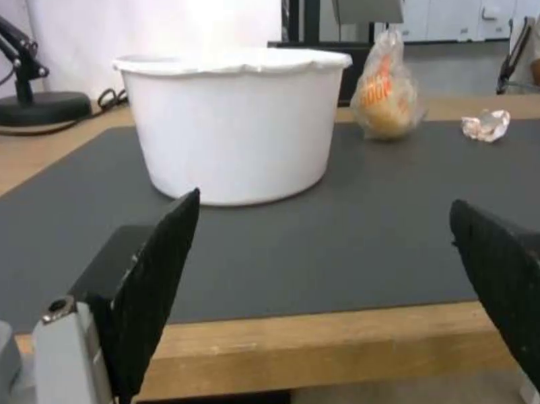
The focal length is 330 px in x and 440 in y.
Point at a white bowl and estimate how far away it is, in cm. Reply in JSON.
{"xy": [235, 124], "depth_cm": 24.6}
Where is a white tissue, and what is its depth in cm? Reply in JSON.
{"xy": [488, 127], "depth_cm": 44.6}
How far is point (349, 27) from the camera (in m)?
2.79
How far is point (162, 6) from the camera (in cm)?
71.4
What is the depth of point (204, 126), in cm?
24.6
